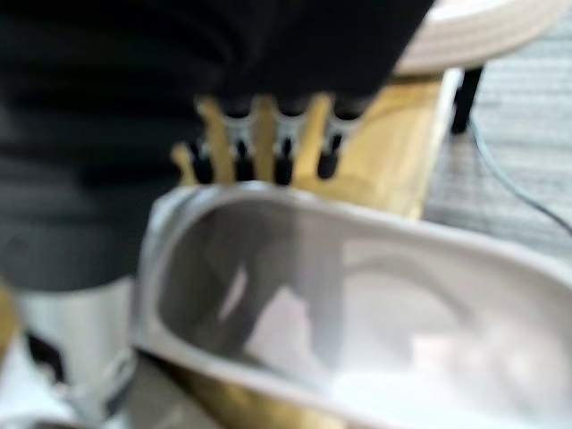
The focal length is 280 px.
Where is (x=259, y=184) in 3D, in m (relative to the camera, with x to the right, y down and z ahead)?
(-0.006, -0.019, 0.123)

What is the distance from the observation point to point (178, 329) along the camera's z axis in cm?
13.6

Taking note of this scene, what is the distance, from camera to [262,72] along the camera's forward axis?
7.3cm

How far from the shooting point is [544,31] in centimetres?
18.9

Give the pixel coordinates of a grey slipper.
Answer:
[357,305]

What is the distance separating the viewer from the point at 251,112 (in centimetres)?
11.9

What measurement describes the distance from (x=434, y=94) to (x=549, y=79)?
45.3cm

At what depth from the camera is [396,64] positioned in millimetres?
80

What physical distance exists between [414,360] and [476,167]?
43.7cm

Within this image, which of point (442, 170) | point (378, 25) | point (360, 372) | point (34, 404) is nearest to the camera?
point (378, 25)

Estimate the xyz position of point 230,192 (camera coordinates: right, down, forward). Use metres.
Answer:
(-0.019, -0.016, 0.124)

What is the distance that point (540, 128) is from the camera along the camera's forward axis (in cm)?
43.6

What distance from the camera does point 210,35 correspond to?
0.050 m

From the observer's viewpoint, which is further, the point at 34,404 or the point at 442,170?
the point at 442,170

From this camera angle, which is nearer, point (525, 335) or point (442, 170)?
point (525, 335)

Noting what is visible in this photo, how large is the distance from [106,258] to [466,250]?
148 mm

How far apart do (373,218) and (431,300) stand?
0.050 metres

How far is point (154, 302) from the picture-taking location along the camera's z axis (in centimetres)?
11.8
